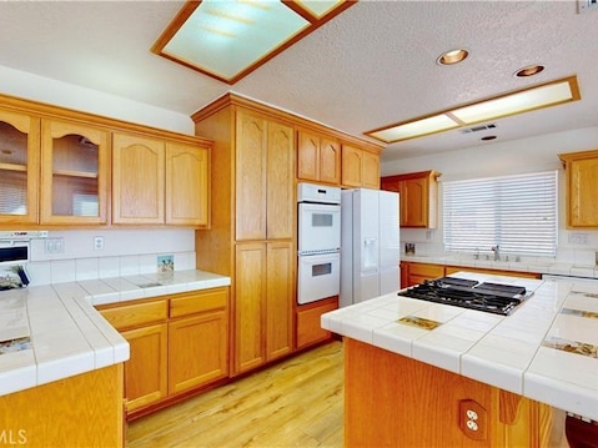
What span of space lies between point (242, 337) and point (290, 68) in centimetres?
206

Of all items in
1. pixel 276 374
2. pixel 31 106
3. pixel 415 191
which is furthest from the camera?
pixel 415 191

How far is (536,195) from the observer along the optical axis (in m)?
3.95

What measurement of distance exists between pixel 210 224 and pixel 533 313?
2.15 meters

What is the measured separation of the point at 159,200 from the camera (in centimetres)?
228

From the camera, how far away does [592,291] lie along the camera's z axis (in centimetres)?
206

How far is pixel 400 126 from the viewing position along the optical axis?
339 centimetres

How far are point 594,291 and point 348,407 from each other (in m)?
1.70

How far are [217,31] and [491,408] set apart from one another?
202 cm

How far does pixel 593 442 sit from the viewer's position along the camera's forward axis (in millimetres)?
1152

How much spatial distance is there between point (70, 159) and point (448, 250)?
454cm

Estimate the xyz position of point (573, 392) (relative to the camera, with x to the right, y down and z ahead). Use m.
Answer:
(0.67, 0.42, 0.85)

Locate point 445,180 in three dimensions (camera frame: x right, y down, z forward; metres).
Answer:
(1.98, -0.60, 4.57)

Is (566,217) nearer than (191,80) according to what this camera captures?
No

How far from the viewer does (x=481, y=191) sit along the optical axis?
4.32m

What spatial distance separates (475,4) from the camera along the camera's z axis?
62.6 inches

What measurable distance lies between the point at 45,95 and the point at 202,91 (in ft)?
3.66

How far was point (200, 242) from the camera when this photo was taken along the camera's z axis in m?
2.76

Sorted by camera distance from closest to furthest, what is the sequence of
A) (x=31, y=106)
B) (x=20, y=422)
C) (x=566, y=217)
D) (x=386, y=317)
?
(x=20, y=422)
(x=386, y=317)
(x=31, y=106)
(x=566, y=217)

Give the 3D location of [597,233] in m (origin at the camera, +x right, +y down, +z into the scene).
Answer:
(3.05, 0.10, 3.60)

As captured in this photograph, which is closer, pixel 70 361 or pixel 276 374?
pixel 70 361

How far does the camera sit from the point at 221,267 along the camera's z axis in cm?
252
